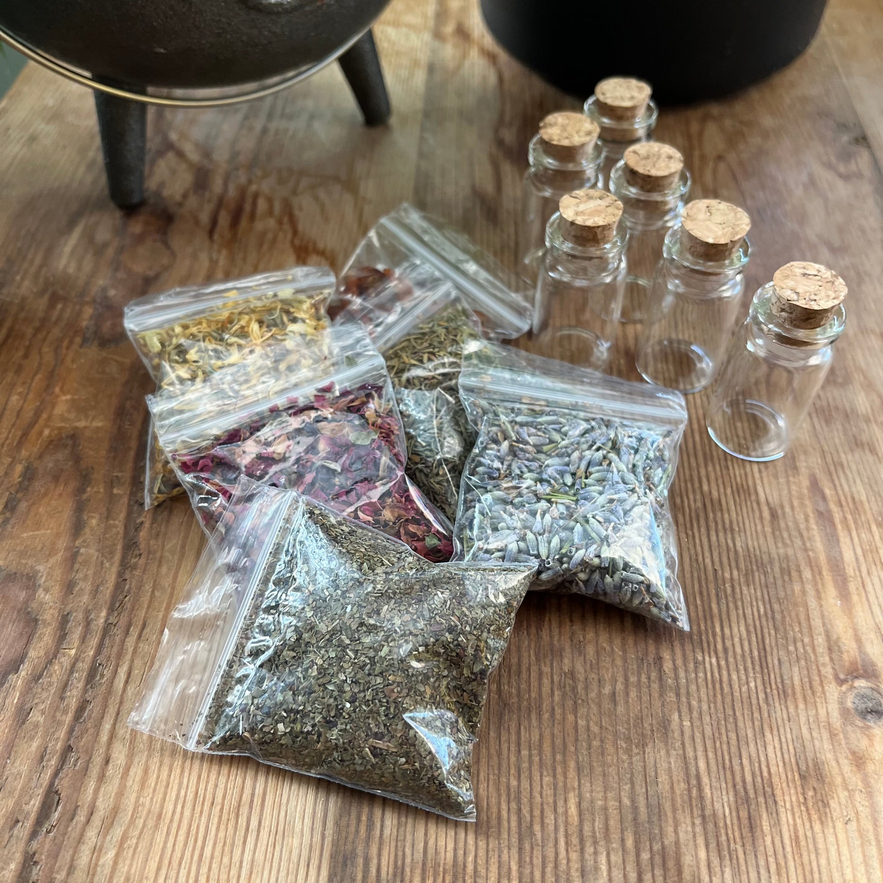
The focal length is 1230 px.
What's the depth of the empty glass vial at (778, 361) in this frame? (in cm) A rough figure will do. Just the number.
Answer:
29
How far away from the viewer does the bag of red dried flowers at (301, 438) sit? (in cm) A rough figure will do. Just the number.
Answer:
29
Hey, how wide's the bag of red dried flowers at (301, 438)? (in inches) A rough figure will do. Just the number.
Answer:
2
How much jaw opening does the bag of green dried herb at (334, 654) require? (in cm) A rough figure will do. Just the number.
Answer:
7
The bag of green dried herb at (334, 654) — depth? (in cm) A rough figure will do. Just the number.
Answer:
25
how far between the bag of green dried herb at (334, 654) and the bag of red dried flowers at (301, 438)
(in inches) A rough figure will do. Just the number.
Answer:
2
